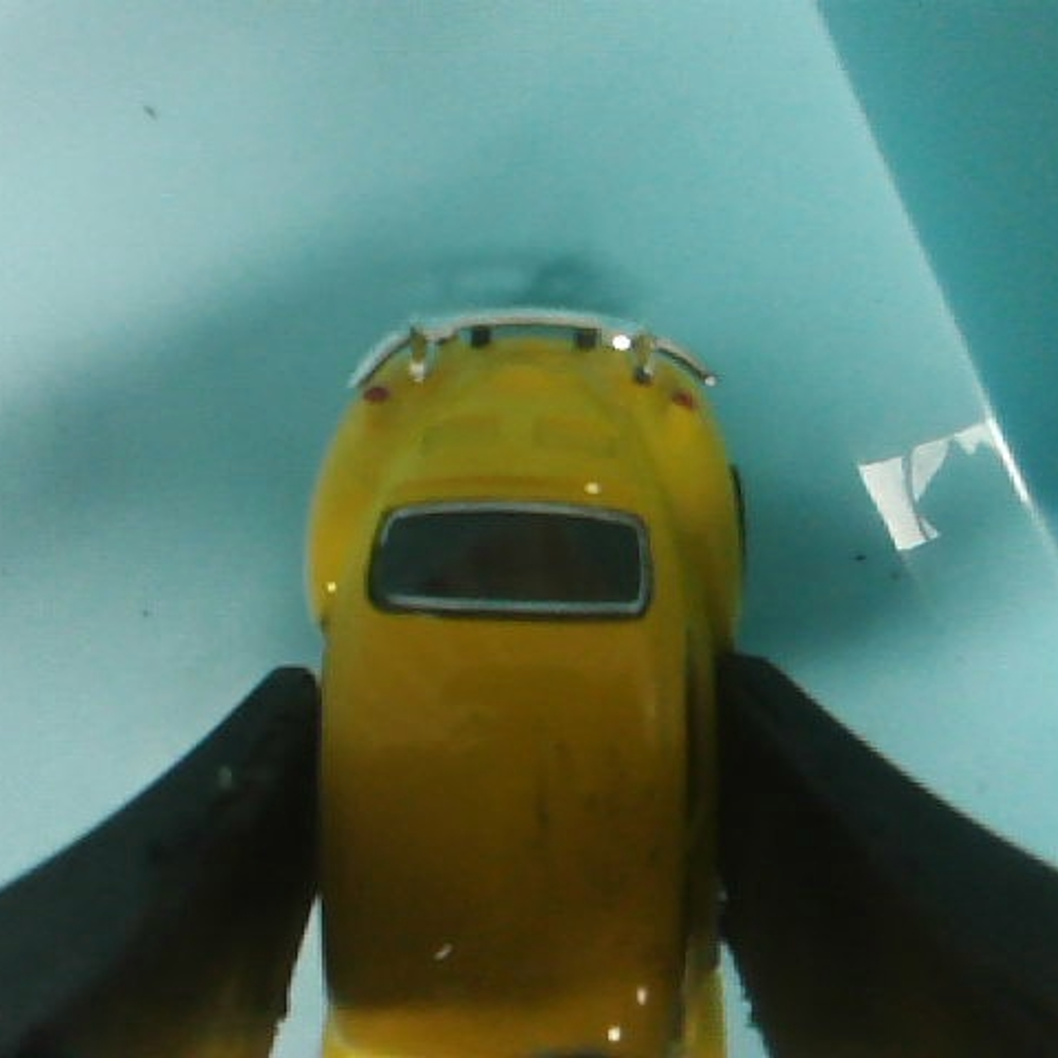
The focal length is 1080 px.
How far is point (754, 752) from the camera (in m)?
0.10
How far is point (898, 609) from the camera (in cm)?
14.5
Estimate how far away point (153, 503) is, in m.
0.14
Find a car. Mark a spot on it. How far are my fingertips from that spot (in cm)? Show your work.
Where the fingertips would meet: at (511, 793), depth ≈ 11.6 cm
Car: at (525, 530), depth ≈ 10.4 cm
Forward = object depth - fingertip depth = 10.4 - 11.6 = -1.2 cm
Right of the fingertips ≈ 0.1 cm
Down from the fingertips ≈ -2.9 cm
Distance = √(forward² + right² + down²) = √((-1.2)² + 0.1² + (-2.9)²) = 3.1 cm
